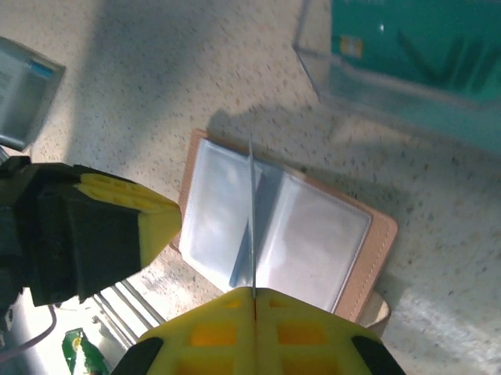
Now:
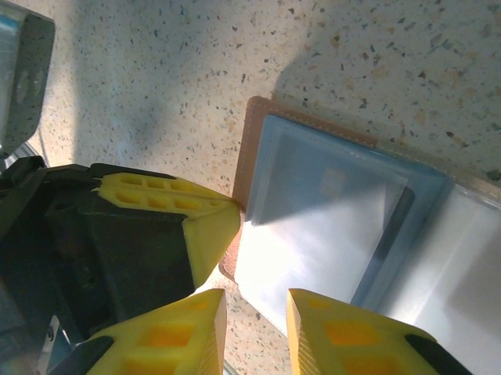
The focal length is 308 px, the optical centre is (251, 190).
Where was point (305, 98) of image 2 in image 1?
[223, 131]
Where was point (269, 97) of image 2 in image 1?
[205, 129]
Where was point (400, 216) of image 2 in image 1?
[261, 189]
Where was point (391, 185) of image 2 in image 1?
[256, 174]
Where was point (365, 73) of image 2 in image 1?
[251, 119]
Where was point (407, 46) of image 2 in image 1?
[267, 107]
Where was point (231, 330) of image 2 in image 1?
[175, 296]
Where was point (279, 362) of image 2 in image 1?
hidden
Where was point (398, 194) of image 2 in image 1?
[259, 178]
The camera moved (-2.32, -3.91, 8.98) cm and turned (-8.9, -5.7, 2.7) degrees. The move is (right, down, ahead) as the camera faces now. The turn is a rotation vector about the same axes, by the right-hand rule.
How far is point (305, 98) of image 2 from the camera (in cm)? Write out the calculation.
In image 1: (223, 131)
Lens distortion: small
Corrected for the turn = (223, 131) rotated by (8.9, 5.7, -2.7) degrees = (249, 81)
Disparity in x = 249 - 305 = -56 px
Pixels from centre = 249 - 251 = -2 px
Depth = (focal length * move right - pixels from centre * move ahead) / disparity = (308 * (-2.32) - (-2) * 8.98) / (-56) = (-714.56 - (-17.96)) / (-56) = -696.6 / (-56) = 12.4 cm
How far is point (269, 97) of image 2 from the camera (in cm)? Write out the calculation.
In image 1: (205, 129)
Lens distortion: small
Corrected for the turn = (205, 129) rotated by (8.9, 5.7, -2.7) degrees = (231, 80)
Disparity in x = 231 - 269 = -38 px
Pixels from centre = 231 - 251 = -20 px
Depth = (focal length * move right - pixels from centre * move ahead) / disparity = (308 * (-2.32) - (-20) * 8.98) / (-38) = (-714.56 - (-179.6)) / (-38) = -534.96 / (-38) = 14.1 cm
